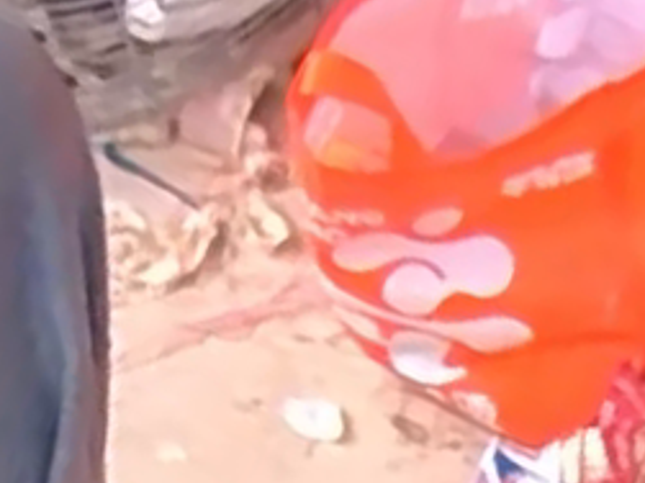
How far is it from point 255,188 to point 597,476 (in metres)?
0.44

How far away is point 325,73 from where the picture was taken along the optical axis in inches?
32.19

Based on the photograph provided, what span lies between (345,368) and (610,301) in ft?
0.58

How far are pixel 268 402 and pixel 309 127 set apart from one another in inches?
8.78

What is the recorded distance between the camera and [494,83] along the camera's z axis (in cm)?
98.2

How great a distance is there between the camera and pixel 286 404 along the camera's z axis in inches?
37.91

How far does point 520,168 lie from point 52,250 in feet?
1.41

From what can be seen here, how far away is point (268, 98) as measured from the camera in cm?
120.0

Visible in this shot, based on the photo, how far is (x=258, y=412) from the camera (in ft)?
3.15

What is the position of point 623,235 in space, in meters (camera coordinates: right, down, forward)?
(0.160, -0.003, 0.878)

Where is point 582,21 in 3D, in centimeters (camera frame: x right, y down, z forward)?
(15.3, -13.0, 97.2)

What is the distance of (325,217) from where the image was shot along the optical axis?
0.82 meters

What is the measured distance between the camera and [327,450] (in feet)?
3.06

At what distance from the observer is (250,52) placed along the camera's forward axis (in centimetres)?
116.9

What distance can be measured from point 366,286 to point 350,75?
12.1 centimetres

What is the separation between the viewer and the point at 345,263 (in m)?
0.87

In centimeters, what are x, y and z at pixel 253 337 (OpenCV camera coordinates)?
(-4.2, 5.9, 101.4)
